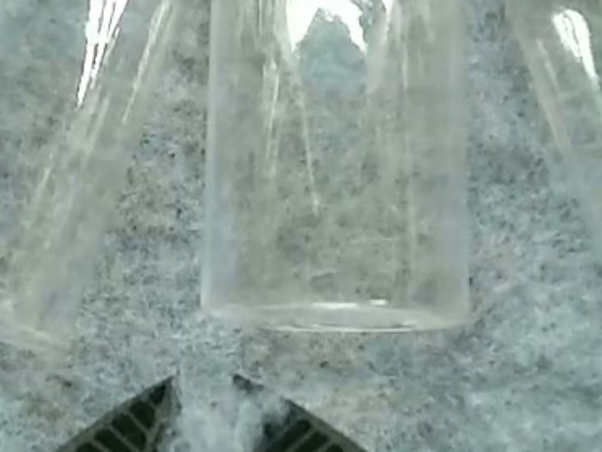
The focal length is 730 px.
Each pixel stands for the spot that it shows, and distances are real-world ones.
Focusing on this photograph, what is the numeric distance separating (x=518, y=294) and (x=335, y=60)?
0.055 m

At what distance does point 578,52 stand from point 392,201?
45 mm

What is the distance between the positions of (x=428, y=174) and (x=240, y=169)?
35mm

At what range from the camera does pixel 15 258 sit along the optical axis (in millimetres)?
133

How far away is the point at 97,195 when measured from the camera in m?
0.136

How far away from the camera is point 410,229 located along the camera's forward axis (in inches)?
5.43

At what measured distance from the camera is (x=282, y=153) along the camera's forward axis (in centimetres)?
13.9

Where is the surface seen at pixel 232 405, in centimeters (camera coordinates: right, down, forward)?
(-1.2, 3.3, 13.0)

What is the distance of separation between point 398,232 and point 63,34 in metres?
0.074

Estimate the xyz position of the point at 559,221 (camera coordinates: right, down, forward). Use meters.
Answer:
(0.047, -0.001, 0.140)

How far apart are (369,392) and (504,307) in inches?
1.14

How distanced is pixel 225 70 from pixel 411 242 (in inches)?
1.87

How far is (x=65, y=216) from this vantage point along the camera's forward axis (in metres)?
0.135

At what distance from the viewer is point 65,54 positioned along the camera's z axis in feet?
0.458

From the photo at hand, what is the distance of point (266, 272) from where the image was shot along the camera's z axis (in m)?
0.135

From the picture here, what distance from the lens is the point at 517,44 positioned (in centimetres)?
14.5

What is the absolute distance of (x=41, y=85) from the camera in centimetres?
13.8

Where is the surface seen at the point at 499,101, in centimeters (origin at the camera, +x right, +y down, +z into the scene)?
(3.7, -2.3, 14.3)
